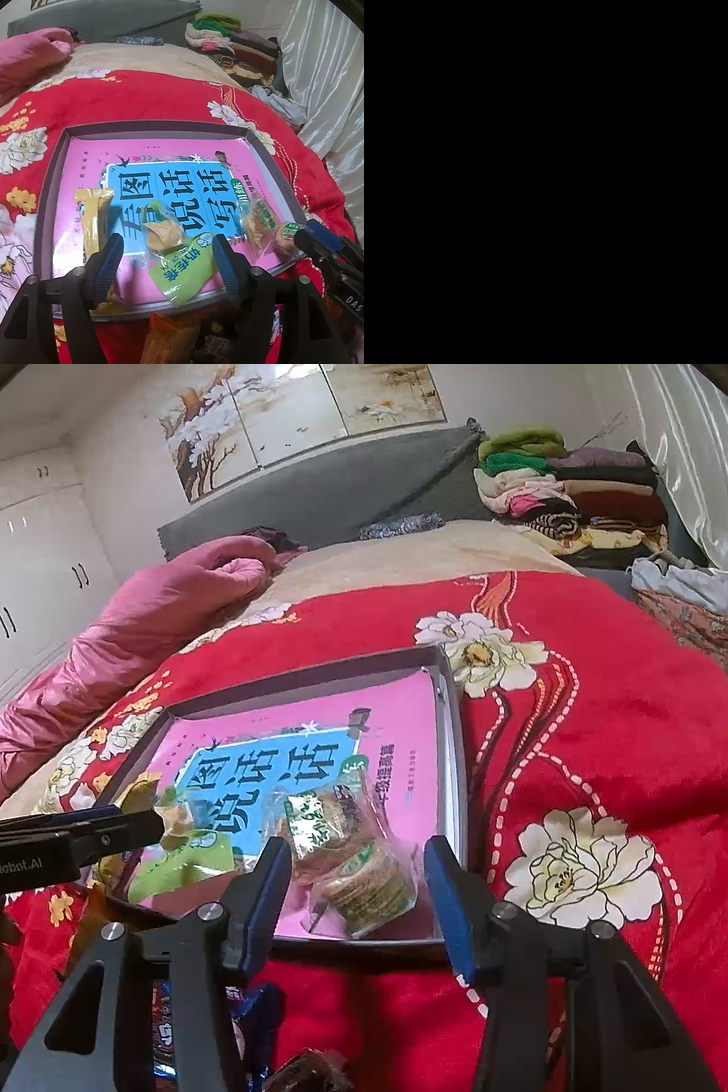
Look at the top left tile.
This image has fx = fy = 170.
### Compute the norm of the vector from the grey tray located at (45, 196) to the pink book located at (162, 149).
16.4 centimeters

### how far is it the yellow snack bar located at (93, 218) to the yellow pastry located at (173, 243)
6.9 centimeters

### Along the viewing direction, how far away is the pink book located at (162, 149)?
24.1 centimeters

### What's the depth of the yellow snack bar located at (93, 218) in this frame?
12.4 centimeters

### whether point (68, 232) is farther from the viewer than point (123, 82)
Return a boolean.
false

